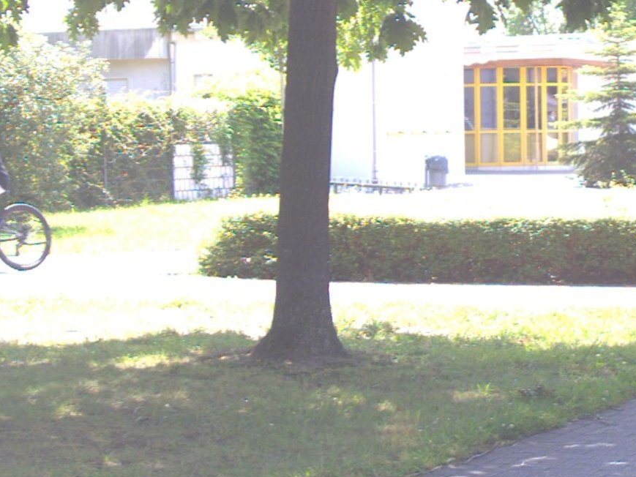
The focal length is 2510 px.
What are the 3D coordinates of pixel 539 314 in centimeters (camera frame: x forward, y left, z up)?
(1955, -172, -59)

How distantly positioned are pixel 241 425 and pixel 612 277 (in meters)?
11.0

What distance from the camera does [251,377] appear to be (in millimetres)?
14847

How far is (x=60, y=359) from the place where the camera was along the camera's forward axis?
16043 millimetres

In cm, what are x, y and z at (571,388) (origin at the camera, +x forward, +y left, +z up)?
(1450, -147, -86)

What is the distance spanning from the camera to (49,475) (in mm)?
11237

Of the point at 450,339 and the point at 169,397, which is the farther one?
the point at 450,339

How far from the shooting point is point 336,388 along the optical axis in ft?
47.8

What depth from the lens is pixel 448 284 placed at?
23.0 metres

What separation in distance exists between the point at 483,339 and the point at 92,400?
4.70 m

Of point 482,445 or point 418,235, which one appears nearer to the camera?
point 482,445

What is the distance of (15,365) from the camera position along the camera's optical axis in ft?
51.4

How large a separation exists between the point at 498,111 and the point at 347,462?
54.9m

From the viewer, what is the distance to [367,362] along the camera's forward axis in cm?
1548

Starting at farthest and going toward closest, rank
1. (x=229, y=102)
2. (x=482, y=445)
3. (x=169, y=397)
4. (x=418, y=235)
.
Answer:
(x=229, y=102) > (x=418, y=235) > (x=169, y=397) > (x=482, y=445)

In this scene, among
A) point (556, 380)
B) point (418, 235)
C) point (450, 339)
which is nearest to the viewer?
point (556, 380)

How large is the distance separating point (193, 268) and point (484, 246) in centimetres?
320

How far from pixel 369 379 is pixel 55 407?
220 cm

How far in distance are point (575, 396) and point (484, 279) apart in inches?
376

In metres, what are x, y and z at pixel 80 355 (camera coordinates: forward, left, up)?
(16.06, 1.52, -0.75)

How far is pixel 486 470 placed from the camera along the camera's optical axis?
11862 mm

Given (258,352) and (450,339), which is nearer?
(258,352)

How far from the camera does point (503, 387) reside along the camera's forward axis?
47.7 ft
